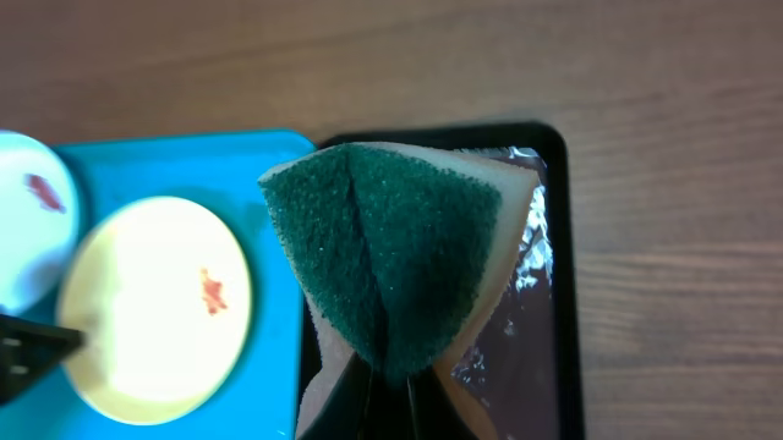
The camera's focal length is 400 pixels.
Q1. Is the dark green sponge at (384, 219)'s width under 3 cm? Answer yes or no.
A1. no

Q2. What distance is the plate at (155, 291) from the camera at? Reply in plain English.
A2. Relative to the camera, the plate at (155, 291) sits at a depth of 35.5 cm.

Q3. What distance separates the dark green sponge at (384, 219) from the tray at (204, 169)? Reply in plain English.
A3. As the crow flies, the dark green sponge at (384, 219) to the tray at (204, 169) is 34.0 cm.

